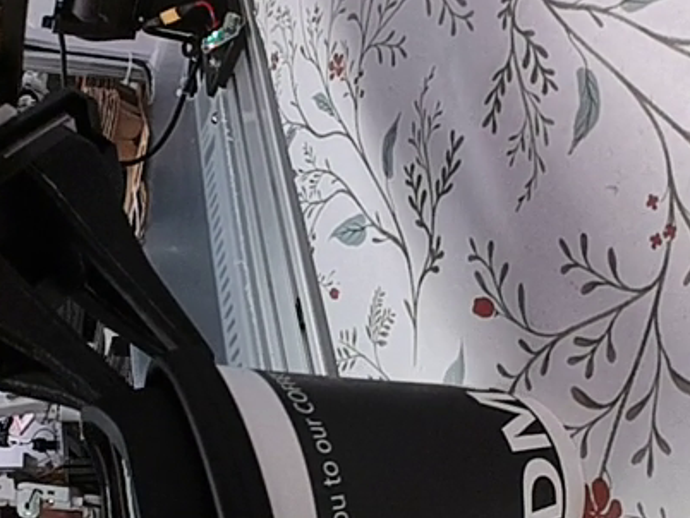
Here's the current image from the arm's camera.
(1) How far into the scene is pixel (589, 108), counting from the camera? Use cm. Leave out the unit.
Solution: 16.2
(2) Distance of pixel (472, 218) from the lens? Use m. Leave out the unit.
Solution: 0.205
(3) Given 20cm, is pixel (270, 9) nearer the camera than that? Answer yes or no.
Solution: no
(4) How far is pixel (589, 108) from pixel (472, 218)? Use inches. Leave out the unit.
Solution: 2.3
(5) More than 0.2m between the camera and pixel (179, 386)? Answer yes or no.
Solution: no
